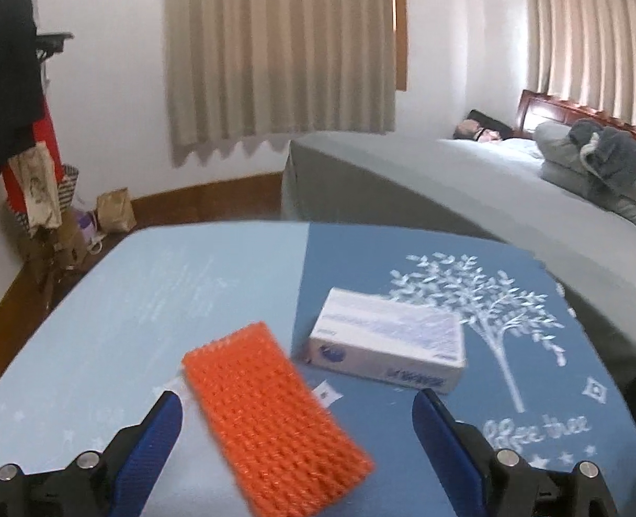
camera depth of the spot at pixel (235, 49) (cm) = 157.5
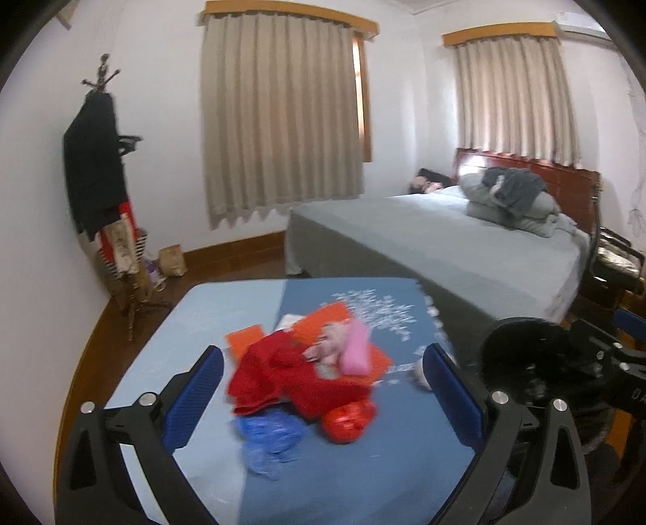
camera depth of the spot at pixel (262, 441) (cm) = 21.6
